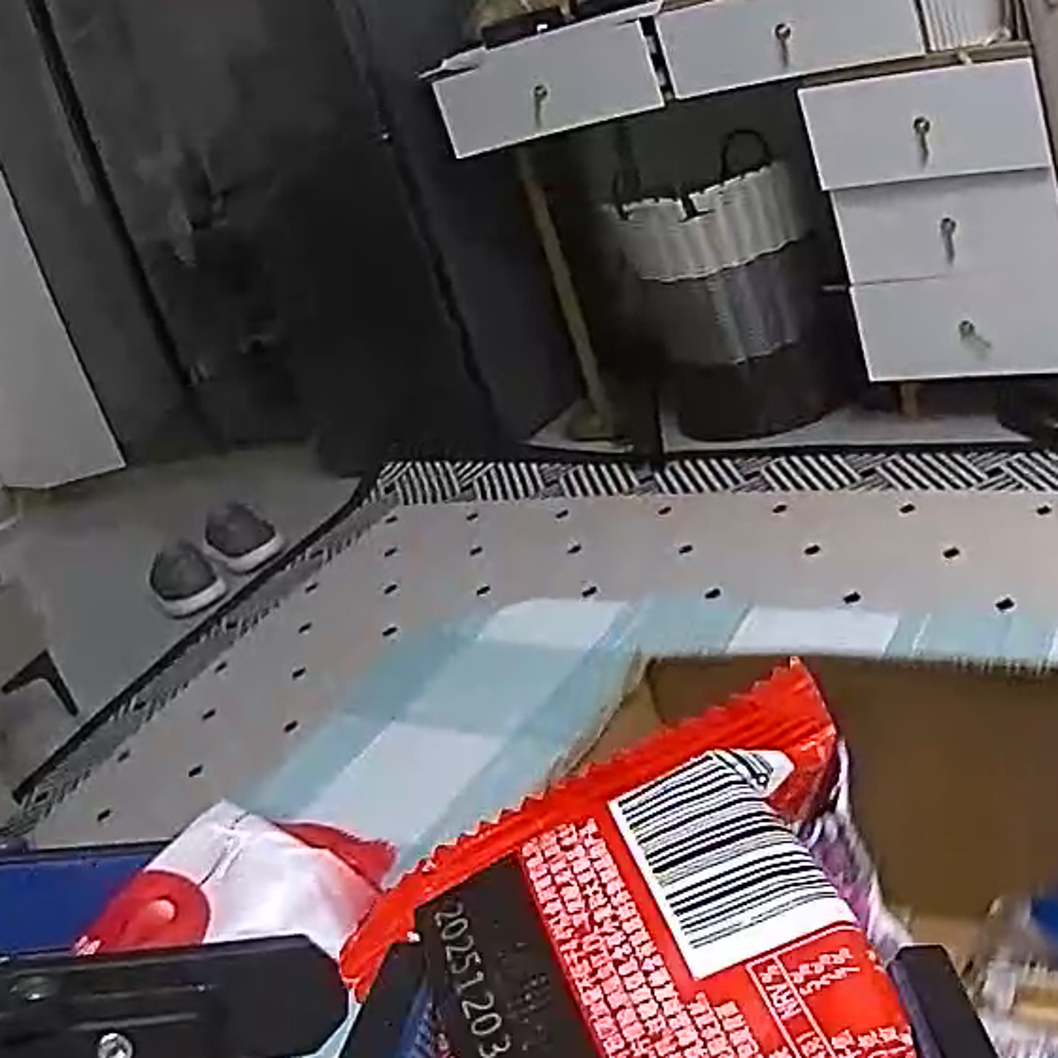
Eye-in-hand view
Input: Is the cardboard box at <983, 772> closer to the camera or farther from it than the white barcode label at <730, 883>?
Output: farther
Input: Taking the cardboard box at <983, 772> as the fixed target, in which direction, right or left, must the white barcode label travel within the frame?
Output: right
